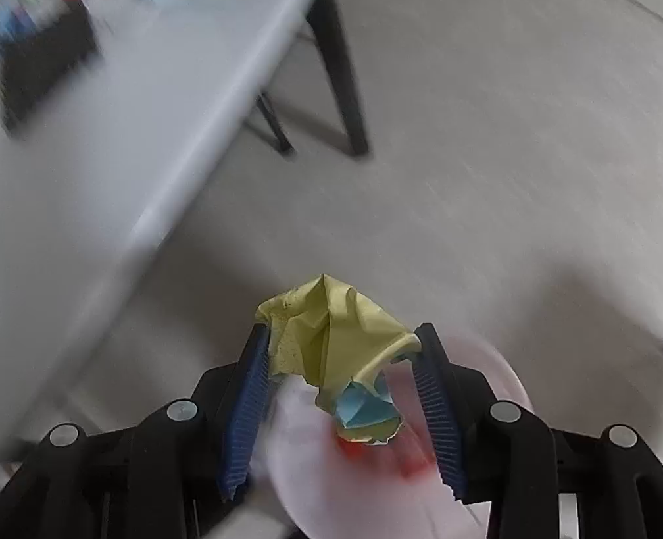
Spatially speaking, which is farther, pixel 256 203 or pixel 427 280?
pixel 256 203

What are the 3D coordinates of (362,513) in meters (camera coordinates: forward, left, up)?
(0.426, -0.035, -0.296)

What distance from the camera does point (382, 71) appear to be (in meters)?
1.121

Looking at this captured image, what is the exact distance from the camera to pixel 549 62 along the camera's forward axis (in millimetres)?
1061

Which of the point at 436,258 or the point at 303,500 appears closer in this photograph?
the point at 303,500

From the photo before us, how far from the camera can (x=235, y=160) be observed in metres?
1.099

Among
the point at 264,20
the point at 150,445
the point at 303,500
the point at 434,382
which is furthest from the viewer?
the point at 303,500

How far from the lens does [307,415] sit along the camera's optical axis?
448 millimetres

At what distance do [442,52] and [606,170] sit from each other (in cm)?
62.8

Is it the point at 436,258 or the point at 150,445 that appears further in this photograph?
the point at 436,258

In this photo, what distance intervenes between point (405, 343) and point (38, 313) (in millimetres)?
210

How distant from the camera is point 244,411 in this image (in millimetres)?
93

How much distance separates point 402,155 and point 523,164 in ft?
1.099

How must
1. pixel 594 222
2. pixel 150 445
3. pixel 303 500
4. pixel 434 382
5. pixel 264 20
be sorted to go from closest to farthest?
pixel 150 445 → pixel 434 382 → pixel 264 20 → pixel 303 500 → pixel 594 222

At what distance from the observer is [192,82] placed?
22.2cm

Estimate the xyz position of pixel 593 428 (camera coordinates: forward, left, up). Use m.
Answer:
(0.779, -0.625, -0.399)

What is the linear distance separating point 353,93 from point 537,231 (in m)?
0.567

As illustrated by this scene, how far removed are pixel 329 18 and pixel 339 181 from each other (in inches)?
19.40

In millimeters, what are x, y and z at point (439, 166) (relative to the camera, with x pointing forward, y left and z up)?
(1011, -283, 267)

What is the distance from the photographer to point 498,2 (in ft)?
3.793

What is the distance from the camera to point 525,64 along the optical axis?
107.0cm

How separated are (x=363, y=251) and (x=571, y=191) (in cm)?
59.0

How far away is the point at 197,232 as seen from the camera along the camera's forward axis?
3.449 feet
